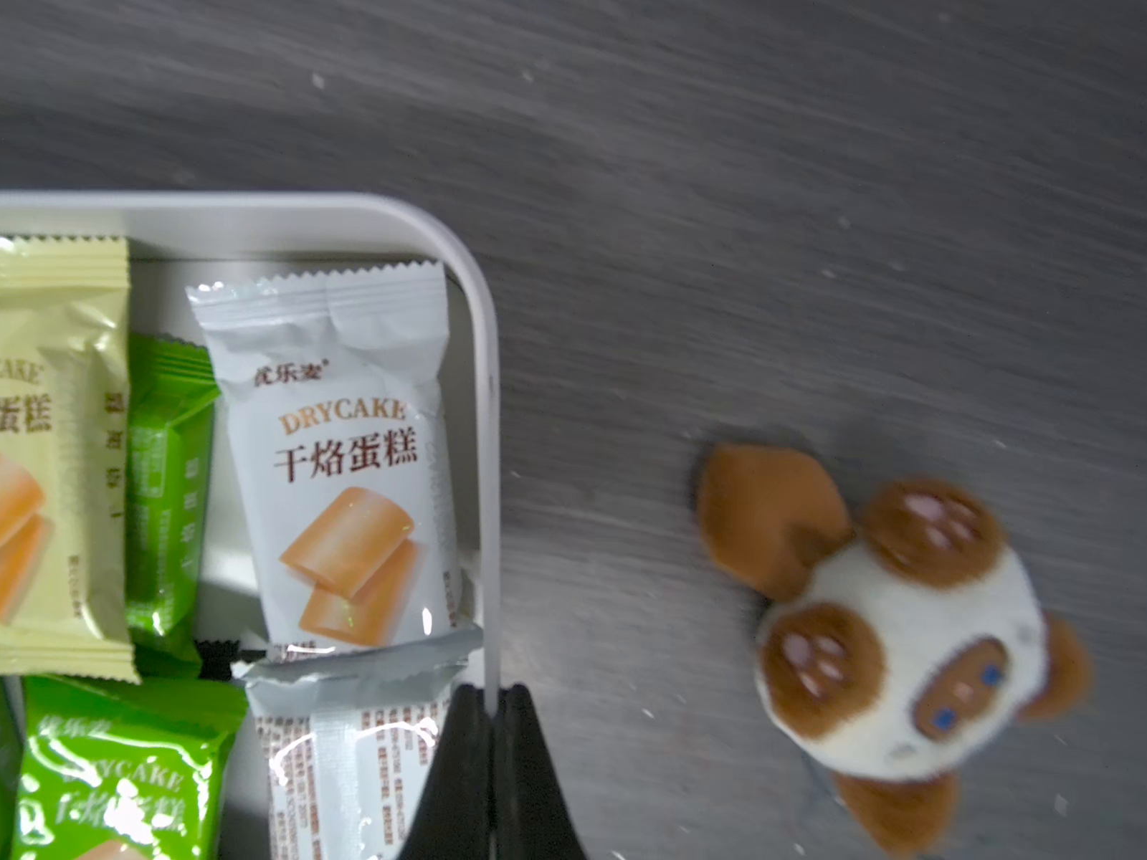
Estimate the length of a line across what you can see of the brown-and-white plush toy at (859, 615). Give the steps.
Physical size: about 7.4 cm
Opposite edges: (761, 699), (986, 508)
Apparent size = sqrt((986 - 761)^2 + (699 - 508)^2) = 295 px
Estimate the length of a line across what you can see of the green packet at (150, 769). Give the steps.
Physical size: about 4.4 cm
Opposite edges: (22, 768), (223, 770)
Apparent size = sqrt((223 - 22)^2 + (770 - 768)^2) = 201 px
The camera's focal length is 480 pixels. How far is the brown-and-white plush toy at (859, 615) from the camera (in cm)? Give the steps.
Distance = focal length * physical size / apparent size = 480 * 7.4 / 295 = 12.0 cm
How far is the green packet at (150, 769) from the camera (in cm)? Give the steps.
Distance = focal length * physical size / apparent size = 480 * 4.4 / 201 = 10.5 cm
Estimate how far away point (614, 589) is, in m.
0.145
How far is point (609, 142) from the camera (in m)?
0.132
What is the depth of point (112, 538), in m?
0.104
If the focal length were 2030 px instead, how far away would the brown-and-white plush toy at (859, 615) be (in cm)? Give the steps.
Distance = focal length * physical size / apparent size = 2030 * 7.4 / 295 = 50.9 cm
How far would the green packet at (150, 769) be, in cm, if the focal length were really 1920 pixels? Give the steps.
Distance = focal length * physical size / apparent size = 1920 * 4.4 / 201 = 42.0 cm
